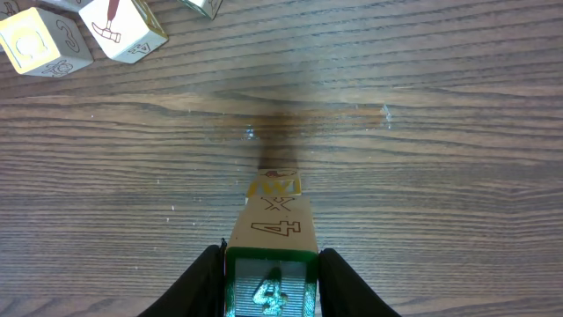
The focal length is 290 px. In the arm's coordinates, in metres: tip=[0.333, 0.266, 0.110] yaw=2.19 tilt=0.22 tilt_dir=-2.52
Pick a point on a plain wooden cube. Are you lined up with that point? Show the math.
Plain wooden cube: pixel (276, 181)
Where the gripper would land: (278, 262)
Gap right in the picture: about -0.001 m
Gap up in the picture: about 0.003 m
Picture right, in the arm's axes = (cos(yaw), sin(yaw)) = (cos(2.19), sin(2.19)) = (-0.580, 0.814)
Picture up, in the arm's axes = (-sin(yaw), cos(yaw)) = (-0.814, -0.580)
Move = gap right * picture right + gap up * picture up = -0.001 * (-0.580, 0.814) + 0.003 * (-0.814, -0.580) = (-0.002, -0.003) m
Target = tip + move = (0.333, 0.266) + (-0.002, -0.003) = (0.331, 0.263) m
Distance to move = sqrt((-0.002)^2 + (-0.003)^2) = 0.004 m
Lined up (within 0.02 m)? 0.004 < 0.02, so yes
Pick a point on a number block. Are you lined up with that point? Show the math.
Number block: pixel (41, 40)
Where the gripper would land: (278, 262)
Gap right in the picture: about -0.140 m
Gap up in the picture: about 0.085 m
Picture right, in the arm's axes = (cos(yaw), sin(yaw)) = (cos(2.19), sin(2.19)) = (-0.580, 0.814)
Picture up, in the arm's axes = (-sin(yaw), cos(yaw)) = (-0.814, -0.580)
Move = gap right * picture right + gap up * picture up = -0.140 * (-0.580, 0.814) + 0.085 * (-0.814, -0.580) = (0.012, -0.163) m
Target = tip + move = (0.333, 0.266) + (0.012, -0.163) = (0.345, 0.103) m
Distance to move = sqrt(0.012^2 + (-0.163)^2) = 0.163 m
Lined up (within 0.02 m)? 0.163 >= 0.02, so no
